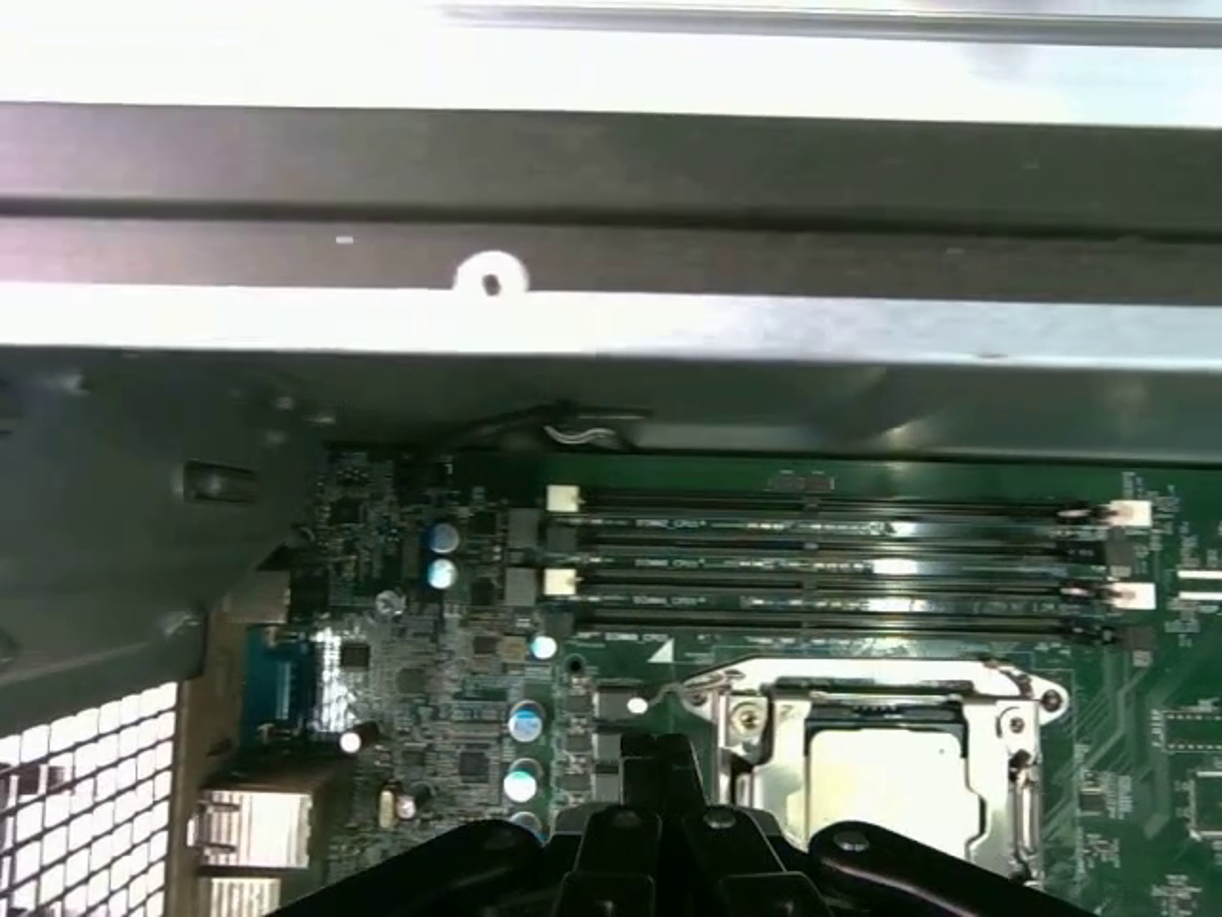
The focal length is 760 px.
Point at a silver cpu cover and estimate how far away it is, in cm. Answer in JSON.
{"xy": [913, 746], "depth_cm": 19.0}
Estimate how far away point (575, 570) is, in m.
0.198
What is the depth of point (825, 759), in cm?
19.0
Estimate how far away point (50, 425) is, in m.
0.087
